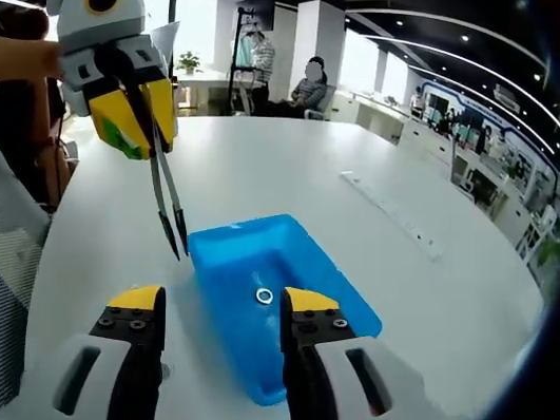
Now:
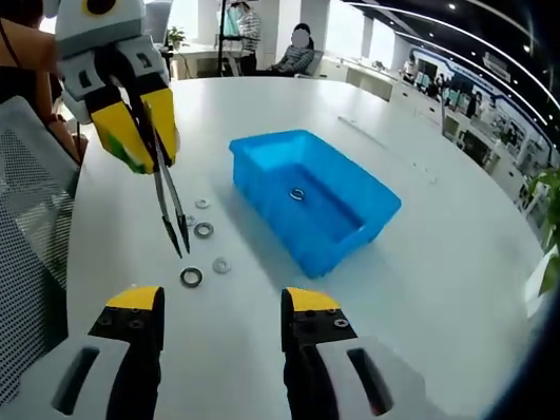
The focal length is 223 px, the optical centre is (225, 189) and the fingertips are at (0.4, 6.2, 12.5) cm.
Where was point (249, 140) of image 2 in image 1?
[213, 233]
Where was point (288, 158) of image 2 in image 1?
[264, 246]
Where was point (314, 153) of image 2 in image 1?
[295, 243]
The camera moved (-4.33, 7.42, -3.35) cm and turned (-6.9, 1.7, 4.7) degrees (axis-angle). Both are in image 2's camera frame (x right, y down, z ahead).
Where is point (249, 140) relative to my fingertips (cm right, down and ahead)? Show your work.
In image 1: (213, 233)
Lens distortion: small
Without the rotation = (213, 233) rotated by (6.9, -1.7, -4.7) degrees = (209, 207)
Parallax in y = 207 − 140 = 67 px
Pixels from centre = 207 − 189 = 18 px
Depth = (focal length × move down − pixels from centre × move ahead) ÷ parallax = (223 × 7.42 − 18 × (-3.35)) ÷ 67 = (1654.66 − (-60.3)) ÷ 67 = 1714.96 ÷ 67 = 25.6 cm
Right of the camera = (x − centre x) × depth ÷ focal length = (249 − 225) × 25.6 ÷ 223 = 2.8 cm
Down from the camera = (y − centre y) × depth ÷ focal length = (140 − 189) × 25.6 ÷ 223 = -5.6 cm
From the fingertips = (right, down, depth) − fingertips = (2.8, -5.6, 25.6) − (0.4, 6.2, 12.5) = (2.4, -11.8, 13.1) cm
Between the fingers? no
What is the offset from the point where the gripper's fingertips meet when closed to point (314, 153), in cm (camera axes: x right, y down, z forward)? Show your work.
In image 1: (295, 243)
Lens distortion: too large to triangulate
Depth ≈ 27.5 cm
Right of the camera ≈ 11.7 cm
Down from the camera ≈ -4.8 cm
From the fingertips = (right, down, depth) − fingertips = (11.7, -4.8, 27.5) − (0.4, 6.2, 12.5) = (11.3, -11.0, 15.0) cm
Between the fingers? no
